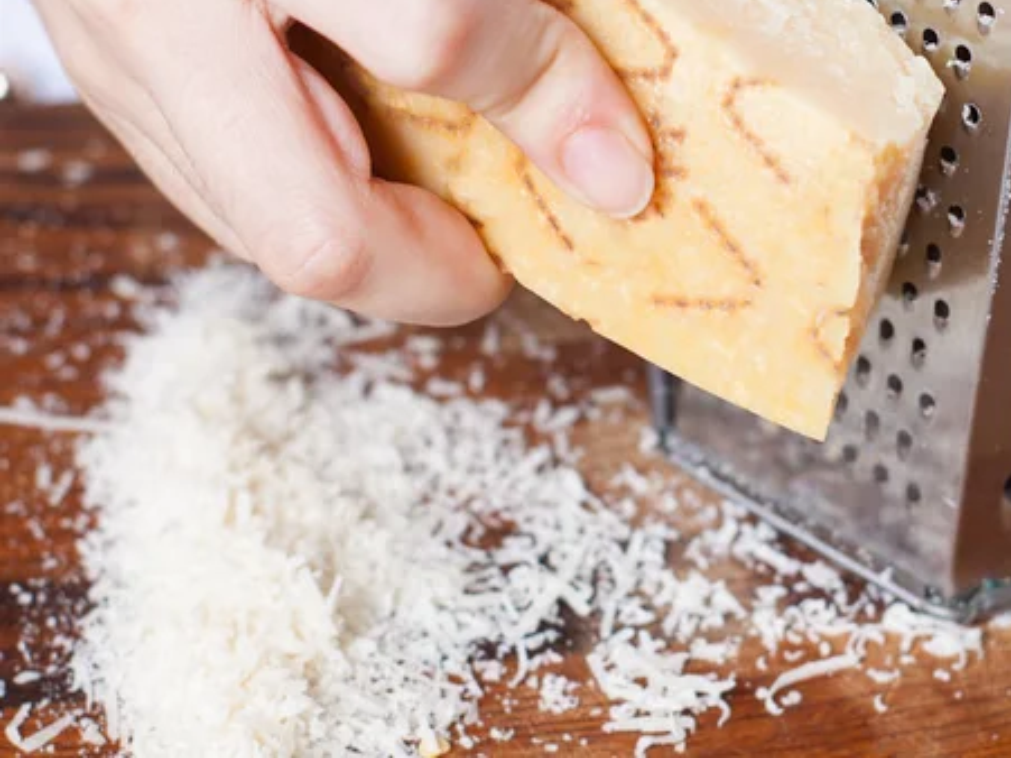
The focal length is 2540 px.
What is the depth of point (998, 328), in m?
0.36
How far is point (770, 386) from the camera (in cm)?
34.6
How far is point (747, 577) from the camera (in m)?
0.39
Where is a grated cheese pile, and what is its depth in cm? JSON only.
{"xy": [409, 557], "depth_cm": 39.0}
